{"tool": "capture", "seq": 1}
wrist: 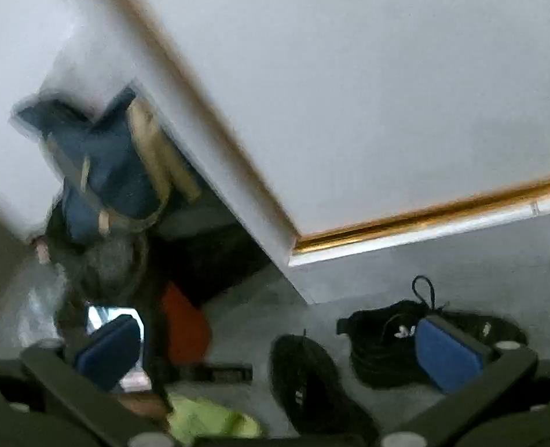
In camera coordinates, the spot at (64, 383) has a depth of three inches.
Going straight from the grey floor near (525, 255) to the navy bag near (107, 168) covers twenty-nine inches.
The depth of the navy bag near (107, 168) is thirty inches.
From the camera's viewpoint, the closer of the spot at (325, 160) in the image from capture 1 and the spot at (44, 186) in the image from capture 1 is the spot at (325, 160) in the image from capture 1.
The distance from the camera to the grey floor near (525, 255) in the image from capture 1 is twenty-two inches.
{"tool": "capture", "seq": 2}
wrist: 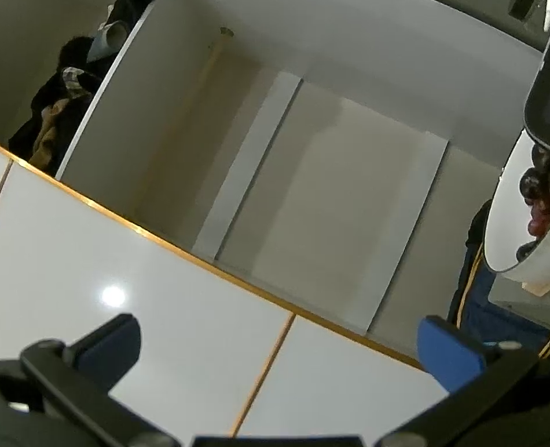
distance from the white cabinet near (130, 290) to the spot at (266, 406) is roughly eleven inches
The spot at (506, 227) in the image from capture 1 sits twenty-two inches from the camera.
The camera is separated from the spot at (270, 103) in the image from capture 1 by twenty-one inches.
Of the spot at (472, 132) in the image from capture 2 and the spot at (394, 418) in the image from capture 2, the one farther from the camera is the spot at (472, 132) in the image from capture 2.
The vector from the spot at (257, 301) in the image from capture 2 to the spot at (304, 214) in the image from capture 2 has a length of twenty-one inches.
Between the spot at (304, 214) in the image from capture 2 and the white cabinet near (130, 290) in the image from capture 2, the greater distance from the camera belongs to the spot at (304, 214) in the image from capture 2.
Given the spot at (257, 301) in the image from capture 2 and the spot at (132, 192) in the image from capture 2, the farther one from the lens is the spot at (132, 192) in the image from capture 2.
